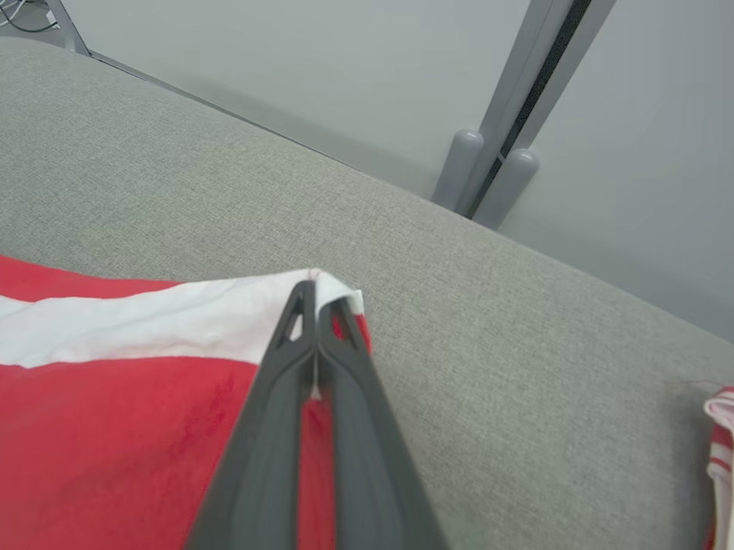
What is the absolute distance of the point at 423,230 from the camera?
0.277m

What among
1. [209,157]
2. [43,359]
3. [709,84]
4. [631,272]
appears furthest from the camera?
[631,272]

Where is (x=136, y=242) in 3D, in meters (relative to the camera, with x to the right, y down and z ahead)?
(-0.155, -0.022, 0.235)

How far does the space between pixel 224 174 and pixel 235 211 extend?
4.3 centimetres

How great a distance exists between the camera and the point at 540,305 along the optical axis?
0.252 metres

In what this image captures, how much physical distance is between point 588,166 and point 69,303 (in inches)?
20.75

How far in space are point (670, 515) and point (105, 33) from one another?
44.23 inches

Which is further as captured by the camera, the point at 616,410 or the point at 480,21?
the point at 480,21

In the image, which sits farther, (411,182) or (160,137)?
(411,182)

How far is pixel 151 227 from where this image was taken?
24.4cm

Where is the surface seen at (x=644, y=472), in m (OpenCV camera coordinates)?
(0.140, 0.100, 0.202)

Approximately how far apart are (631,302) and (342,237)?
198mm

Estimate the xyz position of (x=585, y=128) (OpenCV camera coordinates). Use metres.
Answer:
(0.240, -0.162, 0.438)

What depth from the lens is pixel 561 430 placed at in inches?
8.16

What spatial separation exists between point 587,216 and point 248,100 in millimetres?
574

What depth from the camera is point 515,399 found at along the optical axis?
0.698 ft

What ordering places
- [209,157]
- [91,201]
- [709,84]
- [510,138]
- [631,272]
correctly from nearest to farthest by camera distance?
[91,201] < [209,157] < [709,84] < [510,138] < [631,272]

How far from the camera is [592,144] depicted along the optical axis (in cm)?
44.7

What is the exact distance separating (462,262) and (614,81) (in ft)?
0.936

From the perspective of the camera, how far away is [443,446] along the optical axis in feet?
0.635

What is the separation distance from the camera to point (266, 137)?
1.028ft

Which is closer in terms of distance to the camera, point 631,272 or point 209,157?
point 209,157

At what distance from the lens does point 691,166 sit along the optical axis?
414mm
